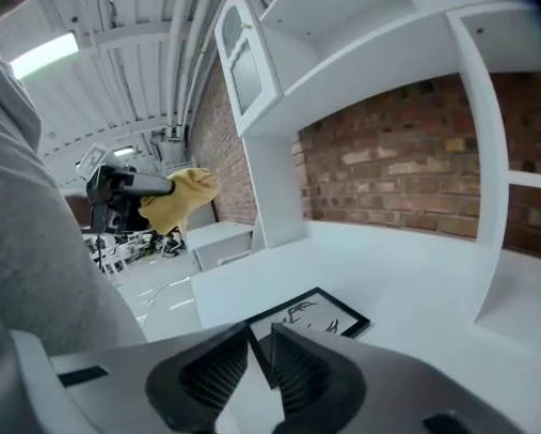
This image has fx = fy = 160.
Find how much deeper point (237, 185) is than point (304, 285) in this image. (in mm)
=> 1208 mm.
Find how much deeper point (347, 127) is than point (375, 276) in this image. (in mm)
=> 217 mm.
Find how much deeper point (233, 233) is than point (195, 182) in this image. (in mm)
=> 1063 mm.
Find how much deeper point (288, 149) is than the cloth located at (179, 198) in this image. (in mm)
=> 543 mm.
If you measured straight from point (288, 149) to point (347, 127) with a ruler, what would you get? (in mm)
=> 286 mm.
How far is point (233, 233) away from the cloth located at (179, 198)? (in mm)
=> 1100 mm.
